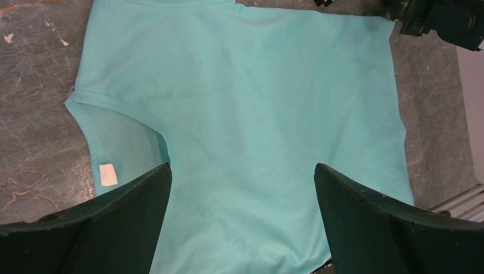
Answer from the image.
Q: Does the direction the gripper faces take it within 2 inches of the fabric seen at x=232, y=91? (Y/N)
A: N
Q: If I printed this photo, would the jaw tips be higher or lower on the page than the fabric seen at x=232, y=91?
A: lower
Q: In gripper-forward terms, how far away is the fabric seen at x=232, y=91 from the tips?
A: 7.9 inches
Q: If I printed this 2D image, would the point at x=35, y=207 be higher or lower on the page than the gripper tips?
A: lower
